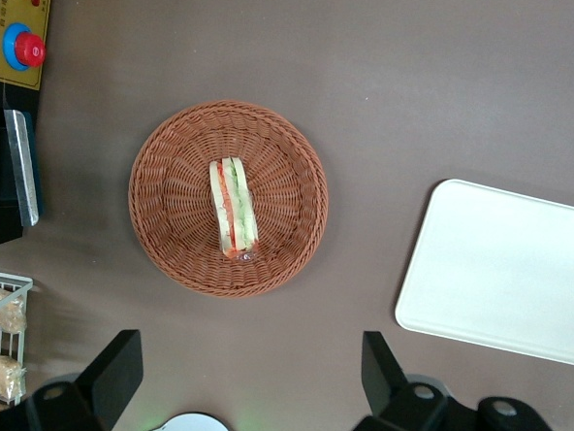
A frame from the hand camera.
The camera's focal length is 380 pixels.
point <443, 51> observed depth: 55.9 centimeters
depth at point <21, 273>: 62.9 centimeters
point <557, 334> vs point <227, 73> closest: Point <227, 73>
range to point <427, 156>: 59.2 centimeters
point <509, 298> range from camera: 64.2 centimeters
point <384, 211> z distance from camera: 61.0 centimeters
